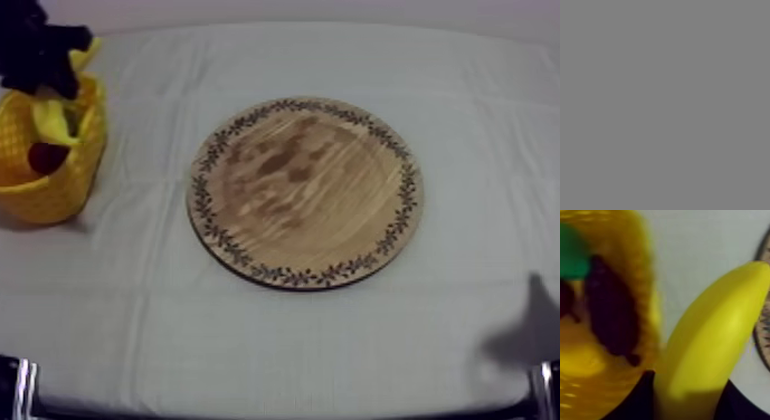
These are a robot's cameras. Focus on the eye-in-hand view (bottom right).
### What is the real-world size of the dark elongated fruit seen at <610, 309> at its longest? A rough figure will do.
My estimate is 11 cm.

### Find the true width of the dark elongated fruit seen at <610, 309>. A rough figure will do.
Probably around 5 cm.

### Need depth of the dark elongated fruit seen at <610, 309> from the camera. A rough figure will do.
26 cm.

